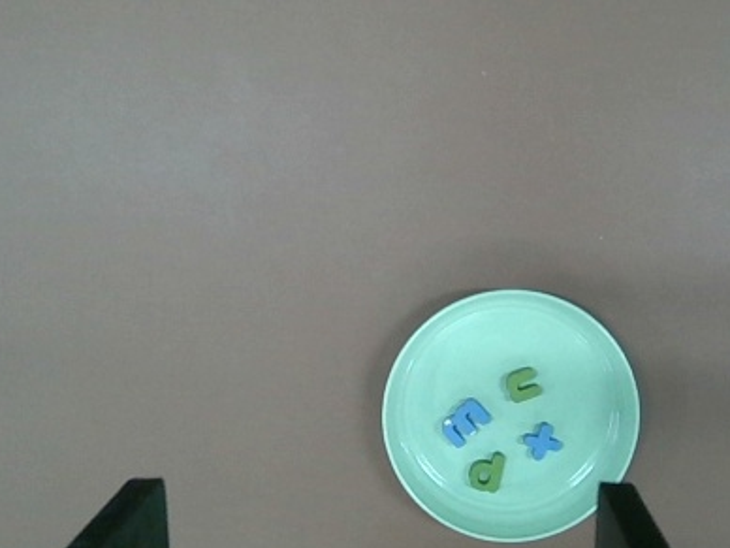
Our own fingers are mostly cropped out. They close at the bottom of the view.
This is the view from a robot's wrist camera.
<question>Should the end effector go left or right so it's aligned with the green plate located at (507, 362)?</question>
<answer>right</answer>
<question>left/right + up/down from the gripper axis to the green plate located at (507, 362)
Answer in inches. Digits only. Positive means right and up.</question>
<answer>2.9, -2.6</answer>
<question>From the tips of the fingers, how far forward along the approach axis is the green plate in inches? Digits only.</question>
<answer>16.4</answer>
